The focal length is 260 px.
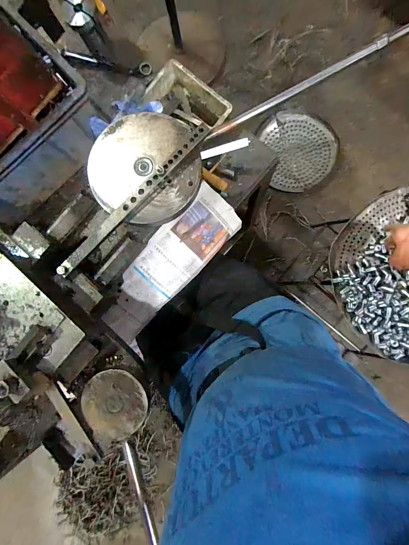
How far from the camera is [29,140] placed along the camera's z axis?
475 millimetres

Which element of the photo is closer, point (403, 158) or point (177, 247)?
point (177, 247)

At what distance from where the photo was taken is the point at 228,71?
138.6cm

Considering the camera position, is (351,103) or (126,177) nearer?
(126,177)

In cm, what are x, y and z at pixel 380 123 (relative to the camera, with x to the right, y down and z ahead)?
(84.9, -71.9, 126.8)

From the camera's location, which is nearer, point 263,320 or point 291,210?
point 263,320

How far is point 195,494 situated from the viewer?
0.265 m

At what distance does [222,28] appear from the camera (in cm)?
140.3

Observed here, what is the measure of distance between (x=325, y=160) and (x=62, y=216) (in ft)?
4.004

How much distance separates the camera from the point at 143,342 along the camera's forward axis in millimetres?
658

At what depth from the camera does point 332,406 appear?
0.256 m

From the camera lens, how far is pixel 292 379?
32.5 cm

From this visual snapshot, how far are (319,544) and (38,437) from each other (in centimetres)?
66.7

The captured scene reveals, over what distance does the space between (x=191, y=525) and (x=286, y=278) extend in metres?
1.057

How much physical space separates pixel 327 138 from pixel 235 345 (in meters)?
1.208

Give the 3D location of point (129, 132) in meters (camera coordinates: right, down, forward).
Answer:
(-0.128, -0.240, 0.450)

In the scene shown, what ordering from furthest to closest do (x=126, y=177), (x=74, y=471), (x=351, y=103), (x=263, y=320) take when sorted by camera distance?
(x=351, y=103), (x=74, y=471), (x=263, y=320), (x=126, y=177)

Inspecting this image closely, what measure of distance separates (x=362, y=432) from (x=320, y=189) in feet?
4.095

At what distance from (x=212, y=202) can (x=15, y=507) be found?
1549 mm

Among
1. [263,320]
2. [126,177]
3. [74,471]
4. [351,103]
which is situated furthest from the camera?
[351,103]

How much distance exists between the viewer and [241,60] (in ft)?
4.611

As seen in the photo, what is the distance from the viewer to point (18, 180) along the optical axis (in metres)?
0.520

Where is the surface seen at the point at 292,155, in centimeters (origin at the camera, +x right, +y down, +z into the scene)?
(42.4, -56.5, 126.4)
